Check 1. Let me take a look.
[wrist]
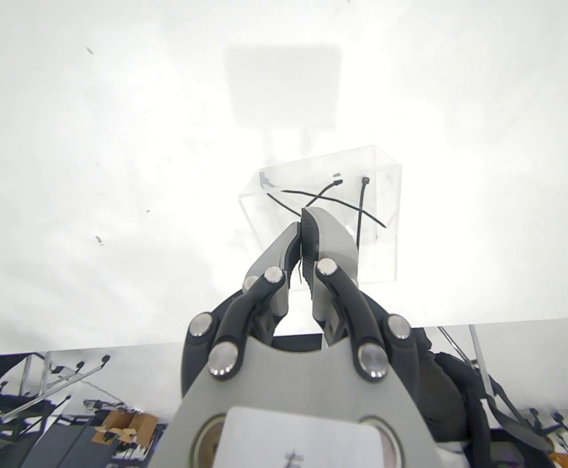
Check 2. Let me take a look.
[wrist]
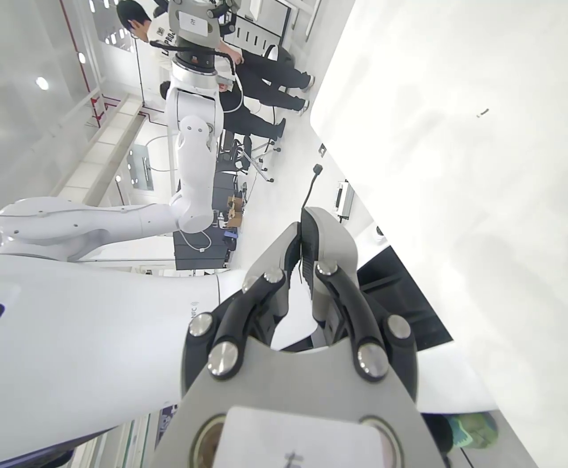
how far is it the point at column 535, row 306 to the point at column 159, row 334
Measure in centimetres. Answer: 47.0 cm.
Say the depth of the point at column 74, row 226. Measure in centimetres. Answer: 39.9 cm.
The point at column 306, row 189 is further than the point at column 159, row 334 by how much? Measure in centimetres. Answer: 178.6 cm.
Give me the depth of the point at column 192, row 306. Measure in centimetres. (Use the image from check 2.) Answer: 34.6 cm.
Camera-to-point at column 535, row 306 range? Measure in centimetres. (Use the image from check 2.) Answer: 19.3 cm.
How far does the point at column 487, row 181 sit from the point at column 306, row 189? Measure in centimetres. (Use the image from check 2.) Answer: 188.2 cm.
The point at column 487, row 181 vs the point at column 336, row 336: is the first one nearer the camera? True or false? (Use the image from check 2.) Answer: False.
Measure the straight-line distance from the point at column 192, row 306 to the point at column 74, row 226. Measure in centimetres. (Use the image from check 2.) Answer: 30.6 cm.
